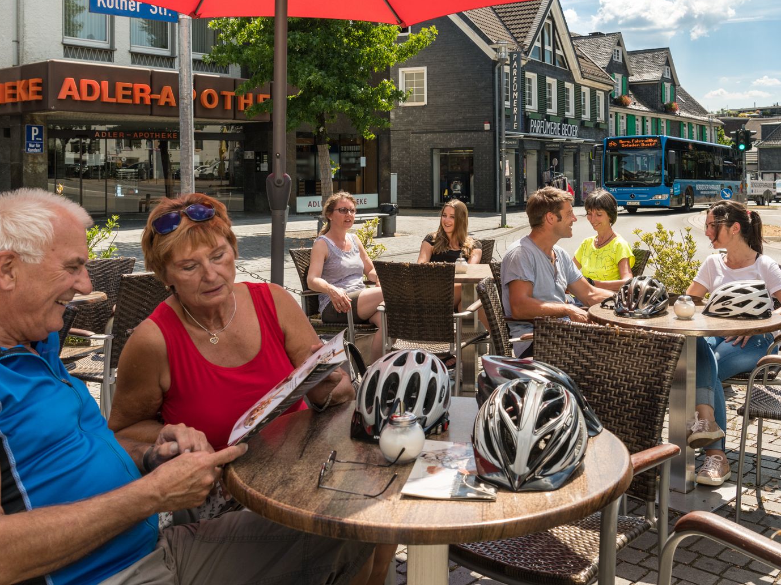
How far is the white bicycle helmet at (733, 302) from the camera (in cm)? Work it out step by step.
Endpoints: (705, 305), (773, 305)
True span ≈ 39.1 cm
Apparent span = 773 - 705 = 68 px
Focal length ≈ 860 px
Depth = focal length · true span / apparent span = 860 · 39.1 / 68 = 494.5 cm
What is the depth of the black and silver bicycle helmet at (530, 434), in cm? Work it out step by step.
Endpoints: (472, 434), (588, 434)
True span ≈ 29.8 cm
Apparent span = 588 - 472 = 116 px
Depth = focal length · true span / apparent span = 860 · 29.8 / 116 = 220.9 cm
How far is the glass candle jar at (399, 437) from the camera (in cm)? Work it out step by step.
Endpoints: (403, 412), (403, 463)
True span ≈ 13.9 cm
Apparent span = 463 - 412 = 51 px
Depth = focal length · true span / apparent span = 860 · 13.9 / 51 = 234.4 cm
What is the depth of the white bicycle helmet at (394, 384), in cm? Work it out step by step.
Endpoints: (356, 395), (451, 395)
True span ≈ 27.9 cm
Apparent span = 451 - 356 = 95 px
Depth = focal length · true span / apparent span = 860 · 27.9 / 95 = 252.6 cm
